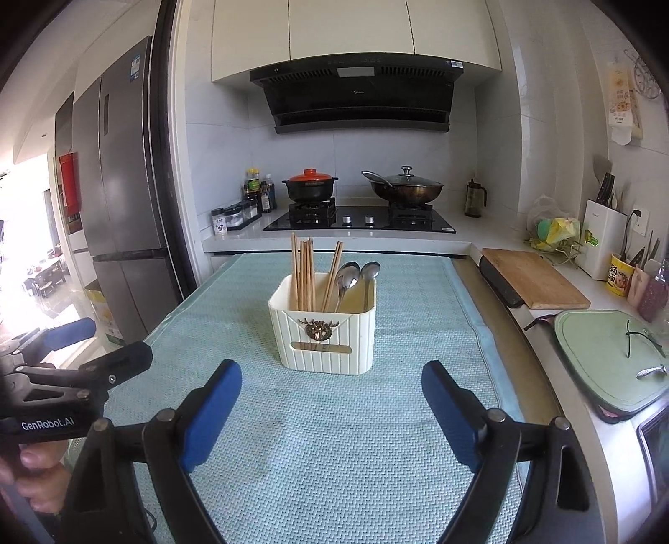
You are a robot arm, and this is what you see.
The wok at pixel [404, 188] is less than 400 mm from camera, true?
No

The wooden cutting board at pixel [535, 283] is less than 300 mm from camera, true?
No

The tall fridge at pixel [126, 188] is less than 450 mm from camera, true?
No

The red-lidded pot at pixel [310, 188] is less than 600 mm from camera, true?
No

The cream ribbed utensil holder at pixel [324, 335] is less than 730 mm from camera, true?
Yes

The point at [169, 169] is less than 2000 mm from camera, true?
Yes

